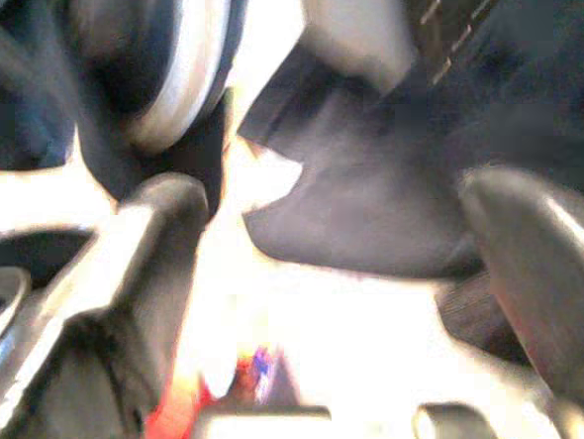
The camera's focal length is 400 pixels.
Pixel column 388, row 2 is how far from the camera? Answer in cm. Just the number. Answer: 29
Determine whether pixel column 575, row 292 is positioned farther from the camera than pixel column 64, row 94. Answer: No.
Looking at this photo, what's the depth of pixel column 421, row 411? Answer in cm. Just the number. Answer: 6
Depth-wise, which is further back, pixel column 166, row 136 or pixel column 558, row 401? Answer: pixel column 166, row 136
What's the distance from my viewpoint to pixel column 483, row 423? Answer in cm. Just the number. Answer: 6
